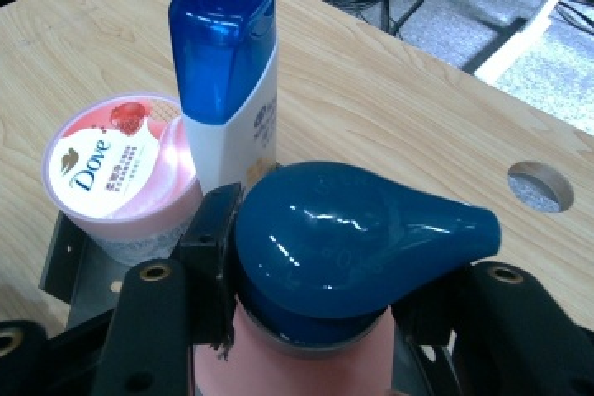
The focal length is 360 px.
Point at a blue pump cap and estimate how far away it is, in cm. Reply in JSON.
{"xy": [350, 240], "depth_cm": 6.9}
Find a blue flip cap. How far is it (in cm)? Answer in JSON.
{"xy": [228, 91], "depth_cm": 13.2}
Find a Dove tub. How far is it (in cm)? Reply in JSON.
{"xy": [121, 177], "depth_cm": 19.9}
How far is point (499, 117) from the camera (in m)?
0.324
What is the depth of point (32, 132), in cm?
31.0
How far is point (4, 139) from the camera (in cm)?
30.6
